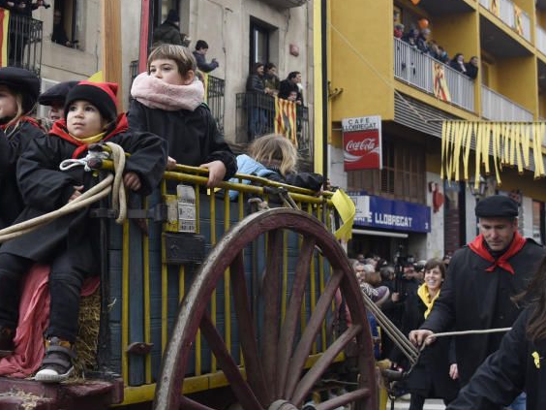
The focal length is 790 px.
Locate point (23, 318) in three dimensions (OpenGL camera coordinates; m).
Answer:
(-0.90, -0.41, -2.86)

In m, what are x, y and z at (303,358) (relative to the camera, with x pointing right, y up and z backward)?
(0.13, -0.67, -3.40)

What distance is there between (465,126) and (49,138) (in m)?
11.4

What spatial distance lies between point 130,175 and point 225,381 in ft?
3.25

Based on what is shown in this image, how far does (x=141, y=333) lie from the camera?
9.29ft

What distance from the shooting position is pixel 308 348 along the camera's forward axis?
3.41 m

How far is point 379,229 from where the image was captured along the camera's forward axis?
1846 centimetres

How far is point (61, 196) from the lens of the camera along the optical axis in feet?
9.59

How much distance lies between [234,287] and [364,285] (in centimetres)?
737

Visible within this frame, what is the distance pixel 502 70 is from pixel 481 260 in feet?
76.4

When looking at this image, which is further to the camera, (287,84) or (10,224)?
(287,84)

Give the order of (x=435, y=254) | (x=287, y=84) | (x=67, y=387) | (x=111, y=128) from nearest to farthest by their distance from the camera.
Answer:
(x=67, y=387) → (x=111, y=128) → (x=287, y=84) → (x=435, y=254)

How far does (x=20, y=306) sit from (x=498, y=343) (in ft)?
10.1

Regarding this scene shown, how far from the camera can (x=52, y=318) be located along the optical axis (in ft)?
8.90

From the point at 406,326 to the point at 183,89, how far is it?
20.7 ft

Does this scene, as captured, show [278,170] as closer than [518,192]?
Yes

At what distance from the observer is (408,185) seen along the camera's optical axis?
20.3m

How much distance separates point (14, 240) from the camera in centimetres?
291

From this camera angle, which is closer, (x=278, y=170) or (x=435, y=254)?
(x=278, y=170)

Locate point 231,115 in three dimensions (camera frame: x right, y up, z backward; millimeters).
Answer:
(-805, 1744, -15511)

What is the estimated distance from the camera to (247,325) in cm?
306

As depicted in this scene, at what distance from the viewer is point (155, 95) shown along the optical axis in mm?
3796

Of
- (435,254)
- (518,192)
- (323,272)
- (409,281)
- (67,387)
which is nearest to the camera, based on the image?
(67,387)
